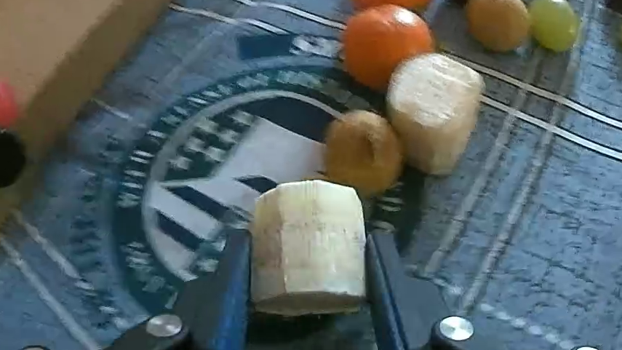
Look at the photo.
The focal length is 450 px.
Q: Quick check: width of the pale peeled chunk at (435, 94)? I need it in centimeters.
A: approximately 3.0 cm
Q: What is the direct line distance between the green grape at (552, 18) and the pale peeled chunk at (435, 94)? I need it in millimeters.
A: approximately 72 mm
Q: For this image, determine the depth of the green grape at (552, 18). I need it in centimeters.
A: approximately 15.9 cm
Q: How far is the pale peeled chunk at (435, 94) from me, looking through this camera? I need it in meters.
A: approximately 0.138 m
